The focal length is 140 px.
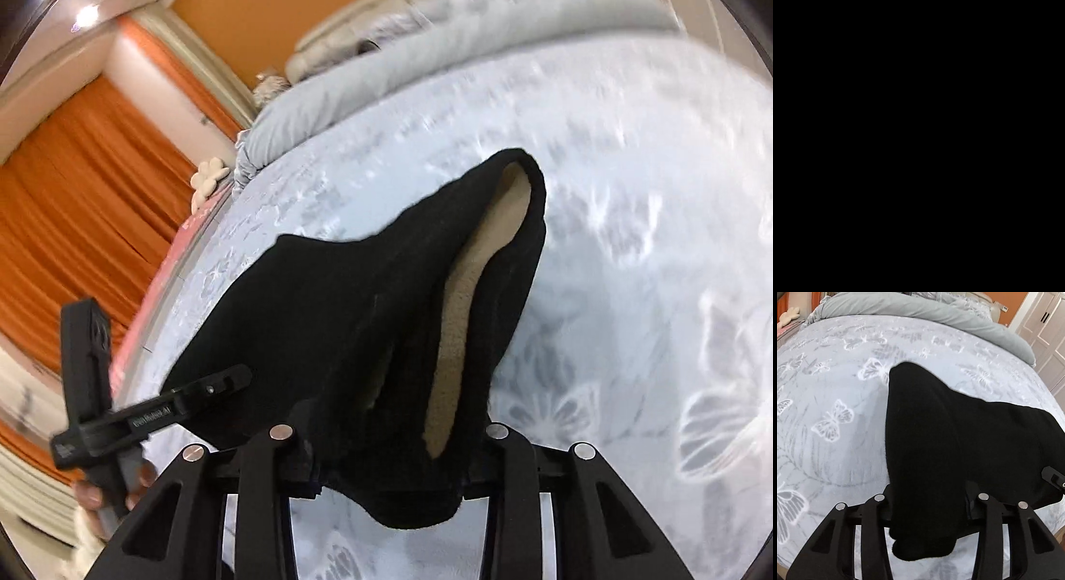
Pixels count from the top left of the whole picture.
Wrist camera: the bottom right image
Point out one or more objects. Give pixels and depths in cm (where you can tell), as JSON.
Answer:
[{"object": "butterfly-print bed", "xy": [820, 424], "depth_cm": 17.5}, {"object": "folded black pants", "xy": [976, 436], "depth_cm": 16.8}, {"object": "rolled grey duvet", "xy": [909, 308]}]

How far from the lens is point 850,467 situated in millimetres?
159

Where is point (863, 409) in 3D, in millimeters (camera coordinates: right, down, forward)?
(-95, -44, 206)

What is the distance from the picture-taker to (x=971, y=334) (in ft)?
2.091

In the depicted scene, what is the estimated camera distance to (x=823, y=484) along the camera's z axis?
137mm

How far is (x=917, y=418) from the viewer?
0.112 m

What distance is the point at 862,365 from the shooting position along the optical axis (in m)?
0.261

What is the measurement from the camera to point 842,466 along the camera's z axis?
15.6 centimetres

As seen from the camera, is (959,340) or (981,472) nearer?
(981,472)

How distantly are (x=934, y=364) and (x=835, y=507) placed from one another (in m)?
0.346

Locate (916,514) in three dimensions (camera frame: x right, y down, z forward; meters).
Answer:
(-0.003, 0.043, 0.067)

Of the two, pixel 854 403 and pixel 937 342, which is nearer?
pixel 854 403

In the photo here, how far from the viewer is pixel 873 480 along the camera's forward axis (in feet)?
0.519

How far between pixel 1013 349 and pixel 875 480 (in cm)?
109.0

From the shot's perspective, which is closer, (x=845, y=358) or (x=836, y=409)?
(x=836, y=409)

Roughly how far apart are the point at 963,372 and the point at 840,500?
1.245 ft

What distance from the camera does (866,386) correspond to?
0.758ft

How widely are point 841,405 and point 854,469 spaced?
4.45 inches
